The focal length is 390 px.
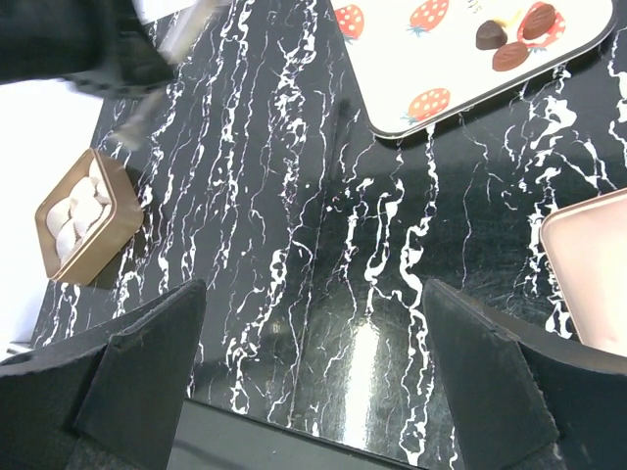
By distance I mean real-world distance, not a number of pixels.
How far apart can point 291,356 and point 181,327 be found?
0.340 metres

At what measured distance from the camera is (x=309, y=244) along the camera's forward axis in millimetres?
476

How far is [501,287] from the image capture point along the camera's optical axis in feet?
1.180

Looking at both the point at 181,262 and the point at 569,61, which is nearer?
the point at 569,61

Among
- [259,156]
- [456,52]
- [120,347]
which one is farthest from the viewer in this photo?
[259,156]

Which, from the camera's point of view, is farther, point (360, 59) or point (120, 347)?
point (360, 59)

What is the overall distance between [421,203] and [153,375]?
0.363 m

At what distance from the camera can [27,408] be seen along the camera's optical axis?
0.059 metres

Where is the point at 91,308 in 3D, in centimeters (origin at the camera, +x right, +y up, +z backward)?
(-38.8, -12.0, -65.3)

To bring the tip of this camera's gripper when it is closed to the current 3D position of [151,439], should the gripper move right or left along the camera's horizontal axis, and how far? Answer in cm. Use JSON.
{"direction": "left", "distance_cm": 4.3}

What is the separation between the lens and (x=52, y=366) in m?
0.069

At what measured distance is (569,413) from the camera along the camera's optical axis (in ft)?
0.208

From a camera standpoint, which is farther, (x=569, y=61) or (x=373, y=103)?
(x=373, y=103)

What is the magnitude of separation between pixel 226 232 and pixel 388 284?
0.829 ft

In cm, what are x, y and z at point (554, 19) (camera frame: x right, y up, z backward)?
(24.7, 23.0, -39.5)

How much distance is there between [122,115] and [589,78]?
783 millimetres

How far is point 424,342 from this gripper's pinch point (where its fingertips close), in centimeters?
26.8

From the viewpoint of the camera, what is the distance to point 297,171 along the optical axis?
51.6 centimetres

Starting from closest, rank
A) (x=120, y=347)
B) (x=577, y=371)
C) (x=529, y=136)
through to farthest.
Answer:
(x=577, y=371) < (x=120, y=347) < (x=529, y=136)

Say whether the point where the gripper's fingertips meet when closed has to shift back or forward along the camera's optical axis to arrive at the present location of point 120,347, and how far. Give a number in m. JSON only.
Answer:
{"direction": "back", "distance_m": 0.063}

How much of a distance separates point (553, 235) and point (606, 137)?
105 mm

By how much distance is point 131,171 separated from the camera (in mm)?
705

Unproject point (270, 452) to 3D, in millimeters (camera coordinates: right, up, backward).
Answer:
(-52, -238, -424)

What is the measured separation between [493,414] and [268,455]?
0.399 meters

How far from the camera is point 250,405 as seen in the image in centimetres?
45.4

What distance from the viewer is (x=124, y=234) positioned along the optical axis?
2.090 feet

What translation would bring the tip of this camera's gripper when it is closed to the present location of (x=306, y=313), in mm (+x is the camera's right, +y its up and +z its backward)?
(-12, -68, -303)
